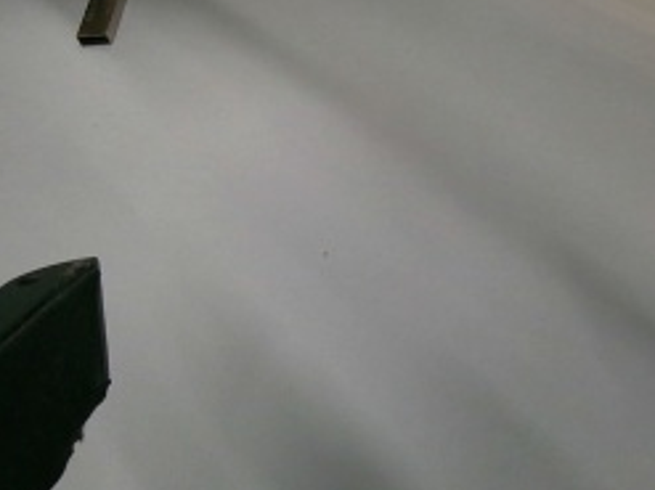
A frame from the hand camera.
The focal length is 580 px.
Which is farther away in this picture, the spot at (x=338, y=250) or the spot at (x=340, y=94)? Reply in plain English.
Comparing the spot at (x=338, y=250) with the spot at (x=340, y=94), the object at greater depth is the spot at (x=340, y=94).
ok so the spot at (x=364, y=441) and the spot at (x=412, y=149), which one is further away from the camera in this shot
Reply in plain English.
Depth comparison of the spot at (x=364, y=441) and the spot at (x=412, y=149): the farther is the spot at (x=412, y=149).
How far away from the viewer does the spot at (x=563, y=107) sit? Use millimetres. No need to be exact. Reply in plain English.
From where the picture was taken, the spot at (x=563, y=107) is about 173 mm away.
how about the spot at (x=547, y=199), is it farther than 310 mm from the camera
No.
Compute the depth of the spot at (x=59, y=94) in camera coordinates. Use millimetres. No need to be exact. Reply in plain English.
As far as I can tell, the spot at (x=59, y=94) is 201 mm from the camera.
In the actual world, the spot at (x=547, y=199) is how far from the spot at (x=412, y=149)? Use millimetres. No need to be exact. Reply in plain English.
The direct distance between the spot at (x=547, y=199) and the spot at (x=412, y=149) works out to 41 mm.
